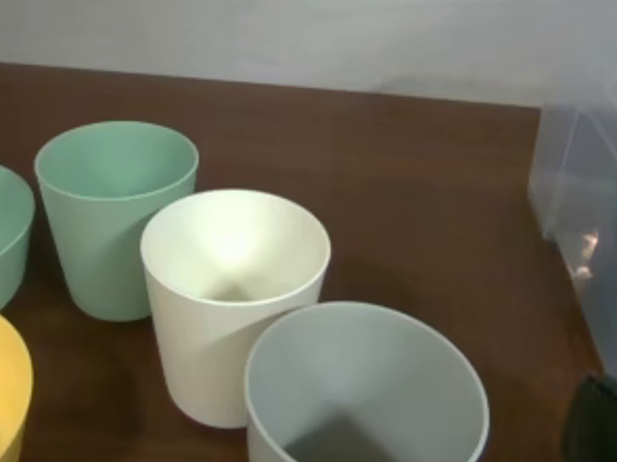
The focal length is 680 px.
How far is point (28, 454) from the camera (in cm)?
28.4
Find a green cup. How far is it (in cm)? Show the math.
Pixel: (113, 170)
Edge pixels: (71, 295), (133, 122)
Span in the image = √((133 − 71)² + (295 − 122)²) = 184 px
Actual span ≈ 9.6 cm
Depth = focal length × actual span / span in the image = 680 × 9.6 / 184 = 35.5 cm
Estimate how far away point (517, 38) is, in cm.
58.3
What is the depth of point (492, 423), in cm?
30.8
